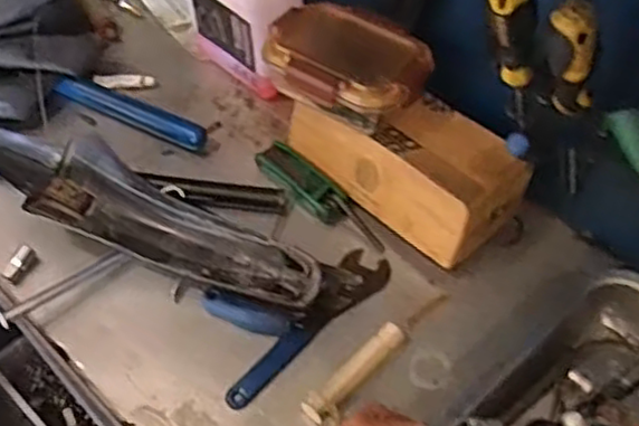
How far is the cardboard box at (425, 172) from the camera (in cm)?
71.3
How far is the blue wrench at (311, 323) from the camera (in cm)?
67.0
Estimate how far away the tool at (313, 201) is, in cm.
73.8
